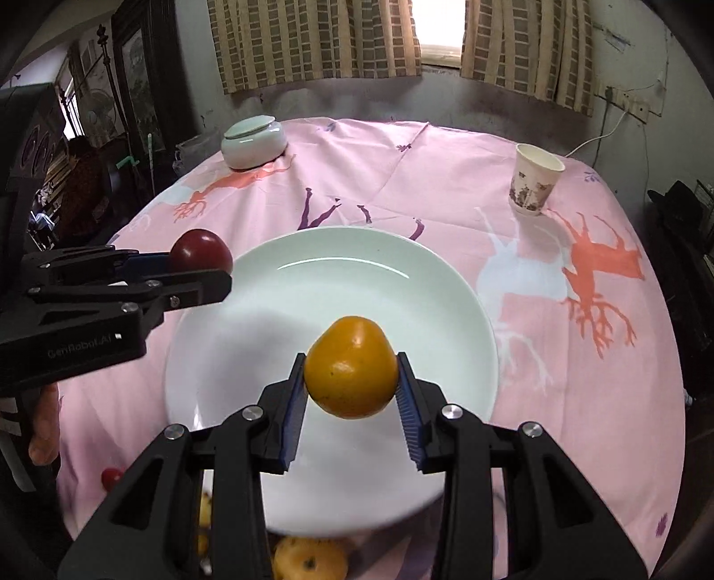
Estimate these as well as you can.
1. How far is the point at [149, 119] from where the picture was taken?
Close to 104 centimeters.
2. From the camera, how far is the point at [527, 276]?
About 24 centimeters from the camera.
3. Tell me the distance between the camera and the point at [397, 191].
36 centimeters from the camera.
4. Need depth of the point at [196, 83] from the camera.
Roughly 103 centimeters from the viewpoint.
